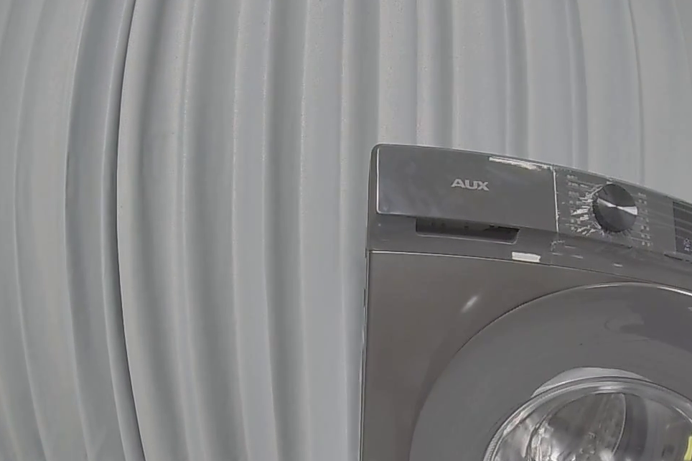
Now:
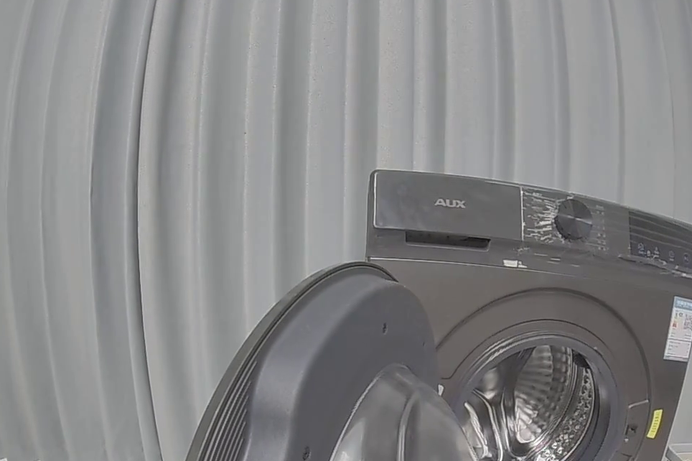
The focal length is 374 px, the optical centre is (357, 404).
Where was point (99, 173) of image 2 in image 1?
[77, 166]
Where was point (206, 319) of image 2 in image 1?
[191, 323]
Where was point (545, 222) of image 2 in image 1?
[582, 211]
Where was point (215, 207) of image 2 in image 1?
[201, 201]
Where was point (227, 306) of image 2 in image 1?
[215, 308]
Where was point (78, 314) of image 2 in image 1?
[57, 319]
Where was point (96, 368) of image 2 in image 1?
[76, 376]
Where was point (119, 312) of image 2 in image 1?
[99, 316]
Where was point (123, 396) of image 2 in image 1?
[105, 406]
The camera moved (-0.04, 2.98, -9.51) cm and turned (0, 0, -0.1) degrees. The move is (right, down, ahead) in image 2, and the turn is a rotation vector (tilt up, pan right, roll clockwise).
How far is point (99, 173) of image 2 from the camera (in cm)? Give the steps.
In image 1: (77, 166)
Lens distortion: too large to triangulate
Depth by eye: about 84.6 cm
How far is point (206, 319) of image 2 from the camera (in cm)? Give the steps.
In image 1: (191, 323)
Lens distortion: too large to triangulate
Depth by eye: about 100.3 cm
